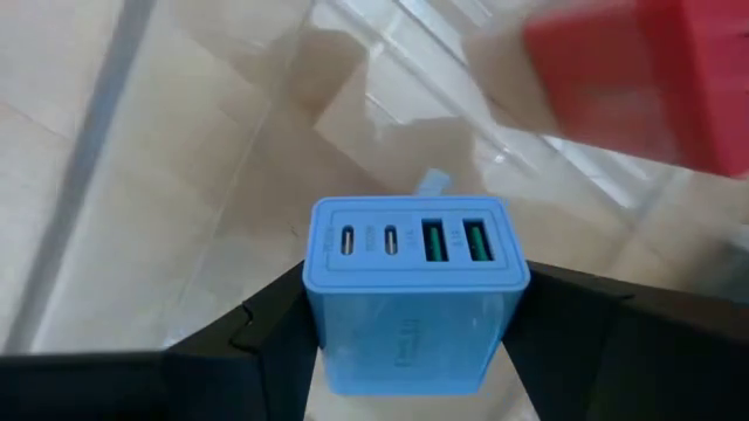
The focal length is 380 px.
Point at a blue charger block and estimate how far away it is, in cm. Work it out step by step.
Pixel: (417, 275)
Opposite edges: (308, 295), (520, 295)
Size in pixels = 520 - 308 = 212 px
Physical size ≈ 4.2 cm
Distance = focal length × physical size / size in pixels = 380 × 4.2 / 212 = 7.5 cm
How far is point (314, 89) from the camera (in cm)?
11.9
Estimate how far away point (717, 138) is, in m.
0.08
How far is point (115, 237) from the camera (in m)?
0.12
